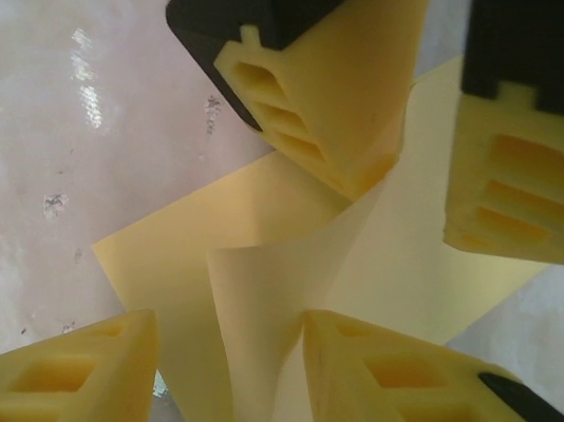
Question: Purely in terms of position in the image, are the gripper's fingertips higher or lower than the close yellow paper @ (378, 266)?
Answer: lower

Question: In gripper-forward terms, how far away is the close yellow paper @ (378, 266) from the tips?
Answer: 1.6 inches

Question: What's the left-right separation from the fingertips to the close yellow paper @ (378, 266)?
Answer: right: 1.9 inches

